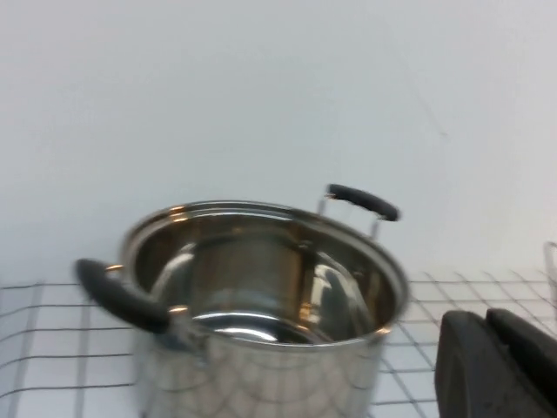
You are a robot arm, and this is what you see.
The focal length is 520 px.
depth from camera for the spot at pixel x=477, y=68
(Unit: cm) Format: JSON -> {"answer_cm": 62.2}
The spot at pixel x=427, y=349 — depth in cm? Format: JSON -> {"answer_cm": 57.3}
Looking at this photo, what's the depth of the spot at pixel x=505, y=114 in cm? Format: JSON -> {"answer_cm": 65.9}
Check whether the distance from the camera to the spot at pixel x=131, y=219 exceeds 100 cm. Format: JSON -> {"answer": false}
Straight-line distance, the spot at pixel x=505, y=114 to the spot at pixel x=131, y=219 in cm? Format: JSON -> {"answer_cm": 47.0}
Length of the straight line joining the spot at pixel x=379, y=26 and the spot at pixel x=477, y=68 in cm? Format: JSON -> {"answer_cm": 13.9}
